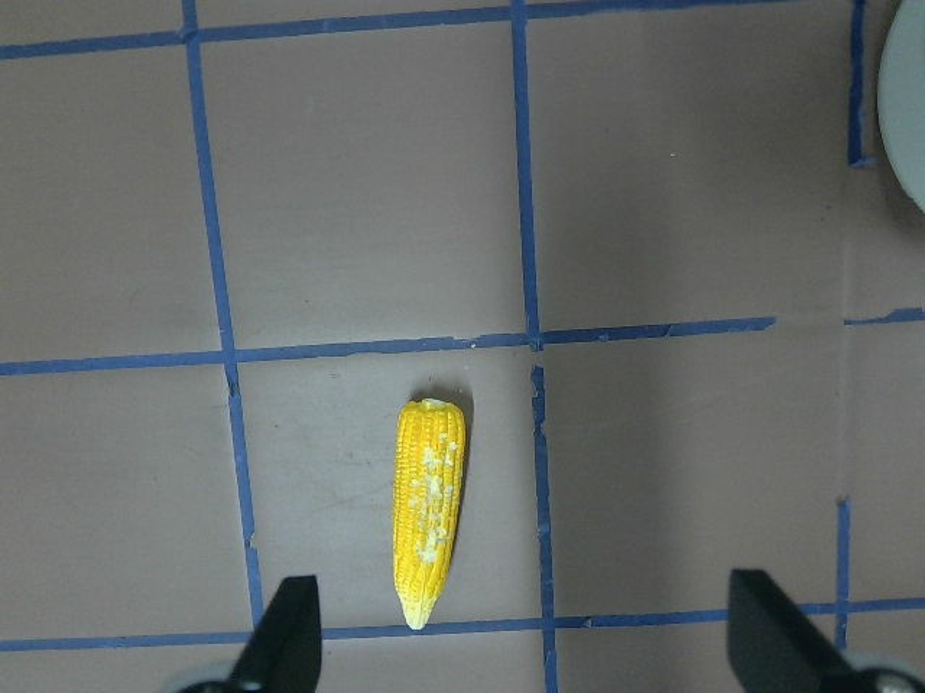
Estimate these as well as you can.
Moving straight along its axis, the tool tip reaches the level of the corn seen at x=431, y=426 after 12.8 in.
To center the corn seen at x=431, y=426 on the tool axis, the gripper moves 1.5 in to the left and 1.3 in down.
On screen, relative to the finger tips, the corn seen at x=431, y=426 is higher.
